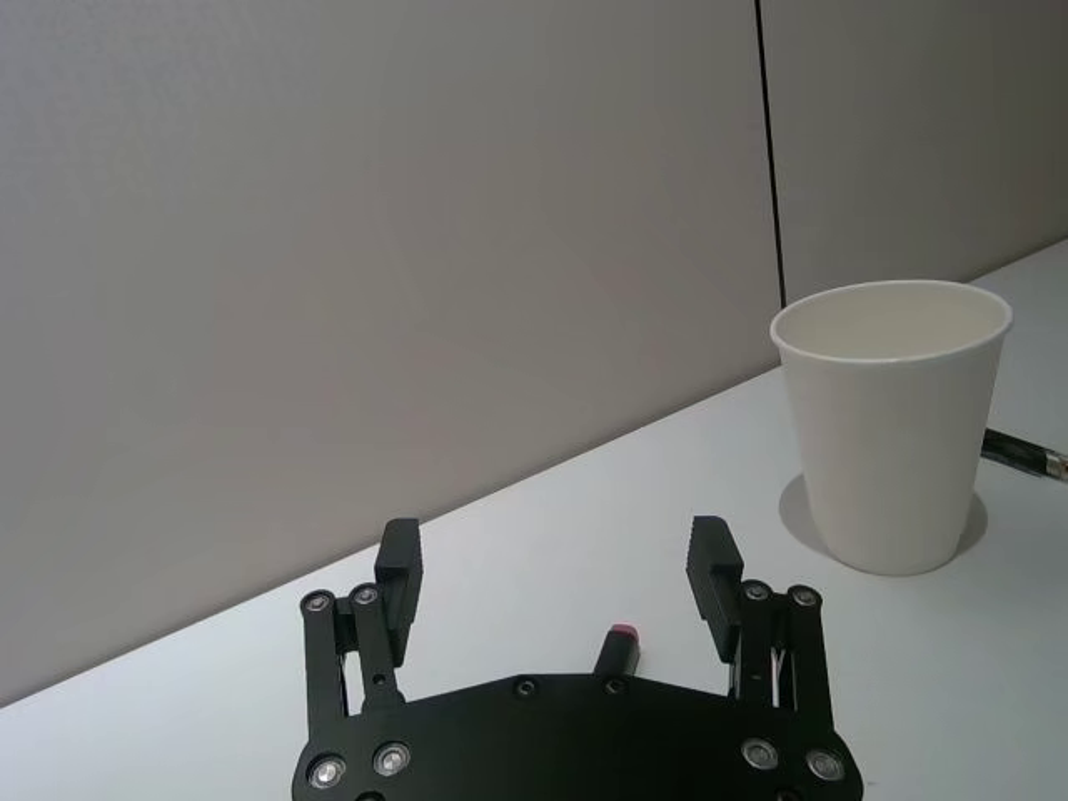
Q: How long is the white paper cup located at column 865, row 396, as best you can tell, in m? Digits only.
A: 0.129
